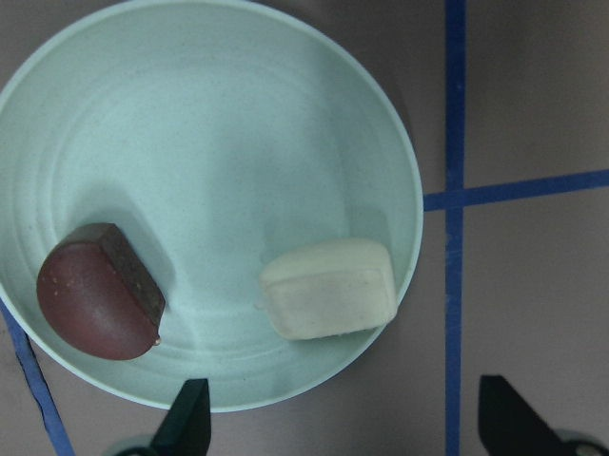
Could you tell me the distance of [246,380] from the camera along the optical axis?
0.796 feet

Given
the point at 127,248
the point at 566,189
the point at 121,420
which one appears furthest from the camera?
the point at 121,420

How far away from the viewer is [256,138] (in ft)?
0.690

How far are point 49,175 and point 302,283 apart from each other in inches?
4.99

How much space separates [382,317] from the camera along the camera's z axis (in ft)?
0.665

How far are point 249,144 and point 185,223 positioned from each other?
0.169 ft

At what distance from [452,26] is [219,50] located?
10.8cm

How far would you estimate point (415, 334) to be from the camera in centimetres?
26.1

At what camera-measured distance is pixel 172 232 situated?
0.222 metres

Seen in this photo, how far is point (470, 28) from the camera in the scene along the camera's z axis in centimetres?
20.7

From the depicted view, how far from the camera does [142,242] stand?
0.728 ft

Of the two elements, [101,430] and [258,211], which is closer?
[258,211]

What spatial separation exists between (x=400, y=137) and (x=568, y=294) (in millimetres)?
156

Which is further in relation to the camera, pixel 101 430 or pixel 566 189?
pixel 101 430

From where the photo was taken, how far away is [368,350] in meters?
0.262

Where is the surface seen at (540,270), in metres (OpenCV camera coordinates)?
(0.134, 0.025, 0.255)

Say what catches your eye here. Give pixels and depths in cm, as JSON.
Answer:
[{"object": "cream bun", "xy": [332, 287], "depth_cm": 19.8}, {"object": "brown bun", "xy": [100, 303], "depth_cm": 19.2}]

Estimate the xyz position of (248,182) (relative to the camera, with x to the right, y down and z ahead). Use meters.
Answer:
(-0.030, -0.022, 0.217)
